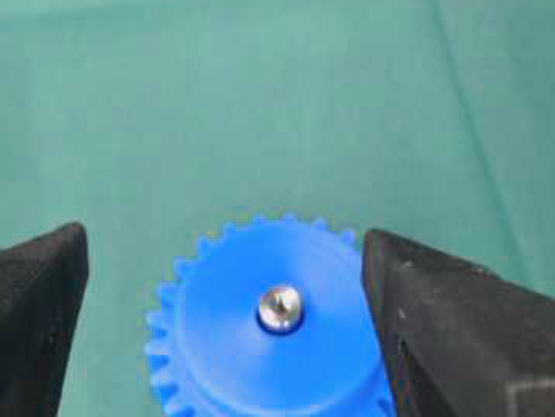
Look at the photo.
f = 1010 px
the shaft physical width: 12 mm
depth reading for the medium gear: 270 mm
the green cloth distance to camera: 382 mm
